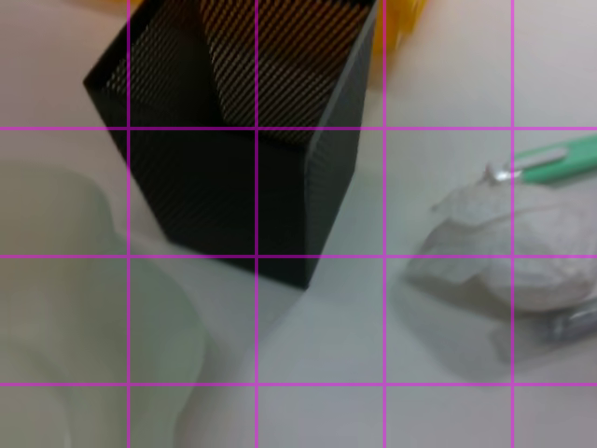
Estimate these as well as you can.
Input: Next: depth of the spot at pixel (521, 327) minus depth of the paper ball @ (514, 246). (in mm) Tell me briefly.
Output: Just about 34 millimeters.
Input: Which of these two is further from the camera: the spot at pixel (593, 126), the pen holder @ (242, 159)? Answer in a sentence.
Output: It would be the spot at pixel (593, 126).
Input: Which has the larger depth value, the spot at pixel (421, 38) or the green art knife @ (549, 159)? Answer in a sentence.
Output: The more distant is the spot at pixel (421, 38).
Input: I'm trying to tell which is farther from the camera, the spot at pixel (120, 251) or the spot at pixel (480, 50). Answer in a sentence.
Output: The spot at pixel (480, 50) is further away.
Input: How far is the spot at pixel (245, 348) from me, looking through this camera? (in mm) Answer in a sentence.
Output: That's 244 millimeters.
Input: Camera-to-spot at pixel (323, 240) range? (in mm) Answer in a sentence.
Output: I'd say 255 millimeters.
